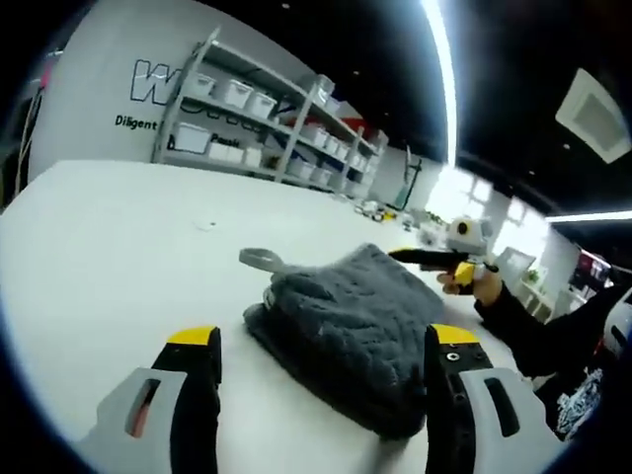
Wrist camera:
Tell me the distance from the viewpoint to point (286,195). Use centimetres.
92.4 cm
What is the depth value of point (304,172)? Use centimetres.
316.0 cm
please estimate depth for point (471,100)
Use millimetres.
2117 mm
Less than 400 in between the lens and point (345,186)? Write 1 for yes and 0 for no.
1
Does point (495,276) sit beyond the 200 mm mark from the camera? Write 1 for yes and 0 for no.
1
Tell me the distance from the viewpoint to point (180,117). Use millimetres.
1767 mm
